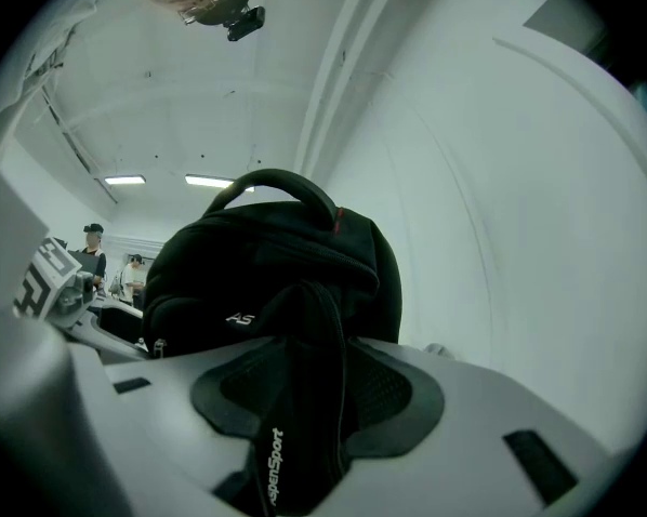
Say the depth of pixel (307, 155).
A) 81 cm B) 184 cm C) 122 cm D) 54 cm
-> B
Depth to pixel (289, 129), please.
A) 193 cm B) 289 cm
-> A
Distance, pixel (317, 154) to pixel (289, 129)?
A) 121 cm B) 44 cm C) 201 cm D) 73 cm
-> D
